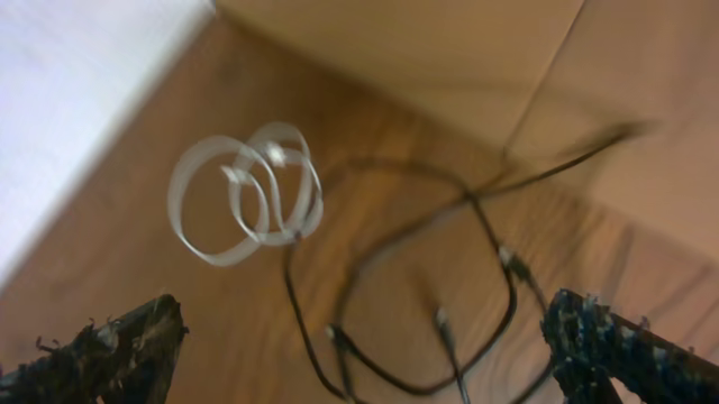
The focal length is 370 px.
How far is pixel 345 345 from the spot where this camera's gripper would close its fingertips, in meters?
0.271

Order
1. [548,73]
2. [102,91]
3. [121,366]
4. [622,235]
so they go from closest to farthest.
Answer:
[121,366], [548,73], [622,235], [102,91]

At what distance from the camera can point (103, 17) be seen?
0.383 metres

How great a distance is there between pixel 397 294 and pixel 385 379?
77 millimetres

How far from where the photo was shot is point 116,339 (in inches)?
2.81

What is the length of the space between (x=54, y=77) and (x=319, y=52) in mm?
276

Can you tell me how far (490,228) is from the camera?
0.343m

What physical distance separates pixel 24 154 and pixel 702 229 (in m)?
0.631

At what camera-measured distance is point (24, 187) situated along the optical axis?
40.1 cm

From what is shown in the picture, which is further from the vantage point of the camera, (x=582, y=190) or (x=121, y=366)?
(x=582, y=190)

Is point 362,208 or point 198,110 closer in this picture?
point 362,208

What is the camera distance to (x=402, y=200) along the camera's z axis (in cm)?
36.7

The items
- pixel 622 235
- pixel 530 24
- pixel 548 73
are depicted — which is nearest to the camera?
pixel 530 24

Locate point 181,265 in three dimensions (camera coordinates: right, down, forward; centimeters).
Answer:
(-19.4, 7.2, 40.3)

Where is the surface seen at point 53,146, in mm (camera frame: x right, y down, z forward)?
(-340, -60, 405)

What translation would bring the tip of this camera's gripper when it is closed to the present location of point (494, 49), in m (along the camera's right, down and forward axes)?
(0.092, -0.134, 0.145)

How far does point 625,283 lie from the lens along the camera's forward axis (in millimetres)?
310

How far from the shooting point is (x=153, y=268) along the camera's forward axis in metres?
0.410

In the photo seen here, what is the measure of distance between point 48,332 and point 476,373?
0.472 m

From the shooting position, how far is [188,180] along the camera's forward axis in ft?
1.404

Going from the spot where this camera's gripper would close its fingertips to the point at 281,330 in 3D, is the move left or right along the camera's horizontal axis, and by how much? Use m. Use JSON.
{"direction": "left", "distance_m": 0.074}

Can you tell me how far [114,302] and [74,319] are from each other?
0.054 meters

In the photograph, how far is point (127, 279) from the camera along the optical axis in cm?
41.3

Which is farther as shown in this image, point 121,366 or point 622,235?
point 622,235

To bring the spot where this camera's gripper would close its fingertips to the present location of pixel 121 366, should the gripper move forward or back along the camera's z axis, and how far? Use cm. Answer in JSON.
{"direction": "back", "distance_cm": 2.4}

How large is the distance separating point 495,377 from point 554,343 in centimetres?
26.0

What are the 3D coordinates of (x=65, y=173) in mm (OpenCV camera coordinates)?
(-347, -32, 431)
